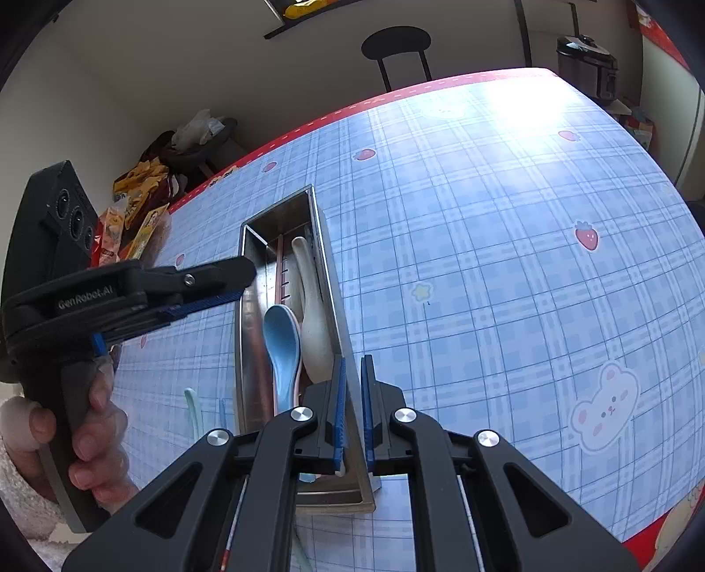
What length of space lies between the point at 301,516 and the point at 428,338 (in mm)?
180

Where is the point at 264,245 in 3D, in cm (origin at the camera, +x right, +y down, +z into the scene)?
(-10.1, -5.5, 30.3)

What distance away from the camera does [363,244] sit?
0.828ft

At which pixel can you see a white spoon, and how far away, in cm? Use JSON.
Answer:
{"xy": [315, 326], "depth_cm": 20.3}

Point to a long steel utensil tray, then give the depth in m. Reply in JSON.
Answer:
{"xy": [241, 348], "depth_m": 0.210}

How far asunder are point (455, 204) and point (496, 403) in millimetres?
174

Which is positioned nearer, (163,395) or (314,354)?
(314,354)

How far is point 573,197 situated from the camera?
0.179 metres

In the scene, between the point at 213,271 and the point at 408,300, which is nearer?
the point at 213,271

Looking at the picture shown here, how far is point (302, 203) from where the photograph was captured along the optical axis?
0.897ft

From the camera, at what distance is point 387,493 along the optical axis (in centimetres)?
15.2

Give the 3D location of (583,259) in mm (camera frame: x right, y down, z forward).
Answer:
(188, -27, 158)

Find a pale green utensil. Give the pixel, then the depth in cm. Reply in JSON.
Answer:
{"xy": [193, 409], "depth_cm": 24.8}

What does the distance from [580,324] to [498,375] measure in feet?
0.249

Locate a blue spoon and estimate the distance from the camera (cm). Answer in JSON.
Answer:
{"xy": [282, 339], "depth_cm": 22.0}

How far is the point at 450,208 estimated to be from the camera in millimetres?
231

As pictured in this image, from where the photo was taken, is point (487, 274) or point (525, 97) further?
point (525, 97)

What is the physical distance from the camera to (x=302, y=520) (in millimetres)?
161

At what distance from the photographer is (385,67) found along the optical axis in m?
0.734

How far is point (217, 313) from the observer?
30.0cm

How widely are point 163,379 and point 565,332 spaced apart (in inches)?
17.80
